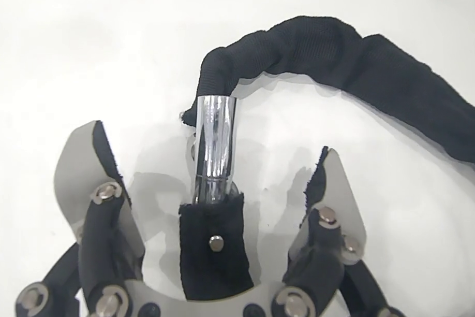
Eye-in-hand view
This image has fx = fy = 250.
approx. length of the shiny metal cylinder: 4.6 cm
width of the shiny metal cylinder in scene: 1.7 cm
